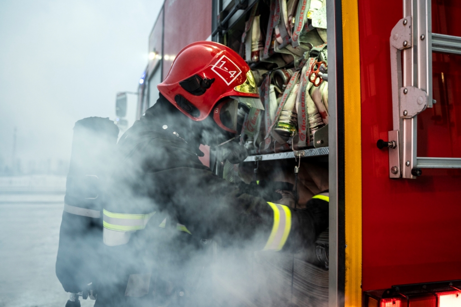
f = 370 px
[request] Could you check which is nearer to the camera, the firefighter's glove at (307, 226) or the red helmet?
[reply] The firefighter's glove
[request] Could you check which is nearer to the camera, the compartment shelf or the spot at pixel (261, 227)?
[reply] The spot at pixel (261, 227)
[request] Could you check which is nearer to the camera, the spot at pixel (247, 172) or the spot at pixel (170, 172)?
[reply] The spot at pixel (170, 172)
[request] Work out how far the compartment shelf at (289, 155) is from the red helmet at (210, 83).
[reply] Around 0.36 m
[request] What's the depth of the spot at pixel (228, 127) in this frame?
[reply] Around 1.29 m
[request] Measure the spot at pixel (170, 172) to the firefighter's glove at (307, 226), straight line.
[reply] Around 0.39 m
